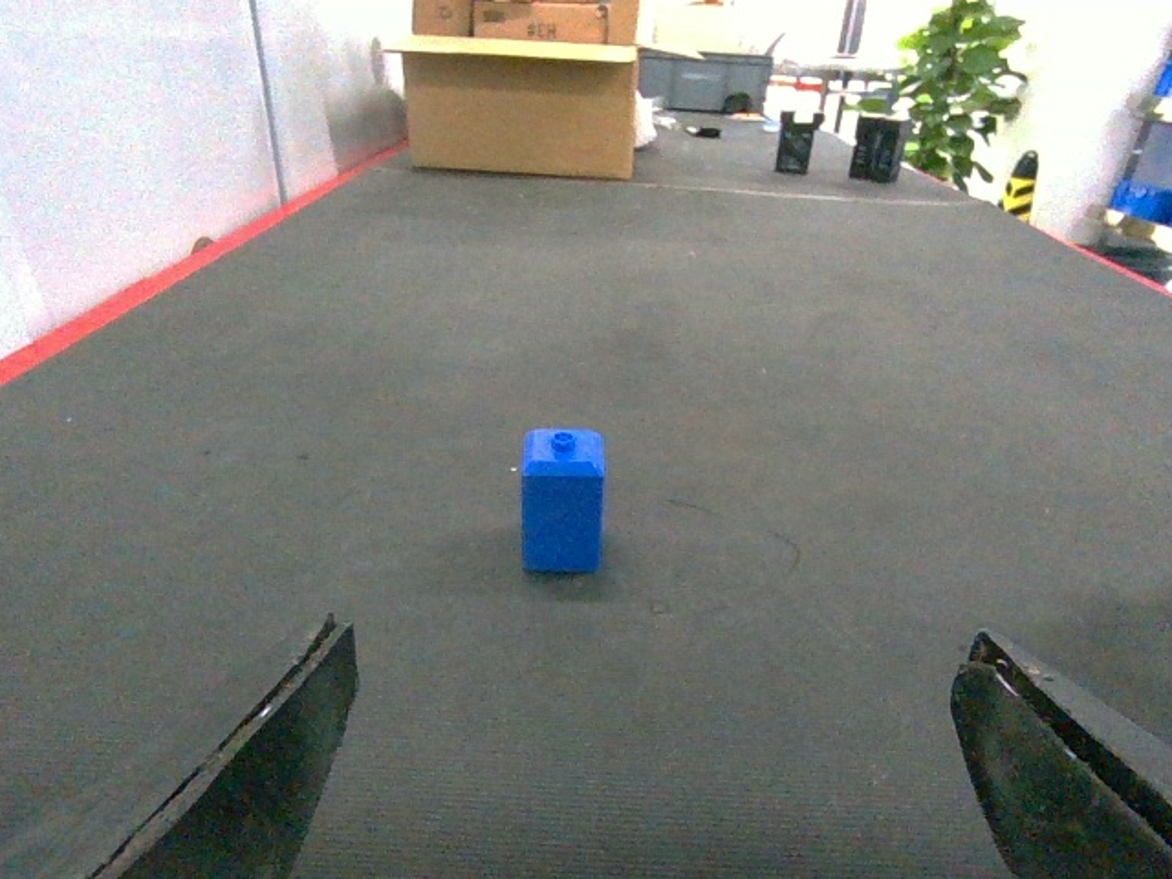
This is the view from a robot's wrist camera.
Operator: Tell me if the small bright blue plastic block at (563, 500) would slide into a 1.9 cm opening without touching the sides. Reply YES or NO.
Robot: NO
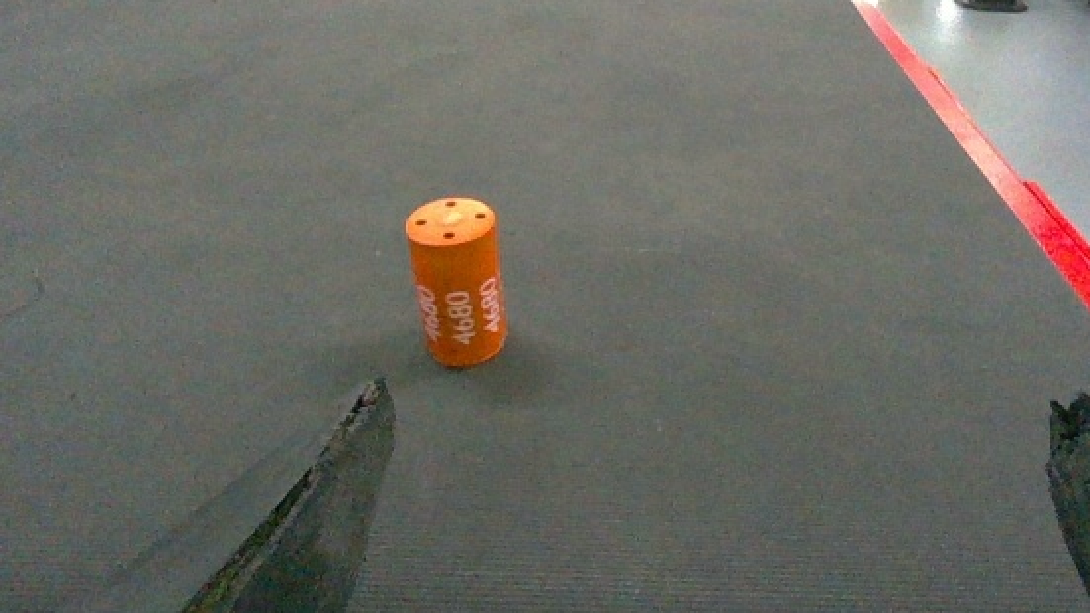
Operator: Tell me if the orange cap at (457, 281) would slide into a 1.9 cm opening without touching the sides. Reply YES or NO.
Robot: NO
